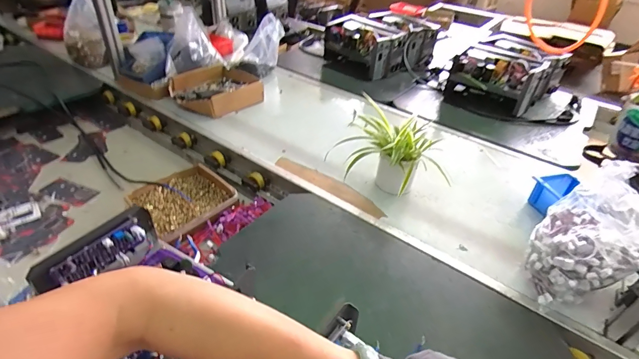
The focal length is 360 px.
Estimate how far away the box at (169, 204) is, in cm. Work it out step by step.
Opposite edges: (157, 234), (233, 187)
Physical size ≈ 22.2 cm
Size in pixels = √((233 − 157)² + (234 − 187)²) = 89 px
Distance = focal length × physical size / size in pixels = 360 × 22.2 / 89 = 89.8 cm
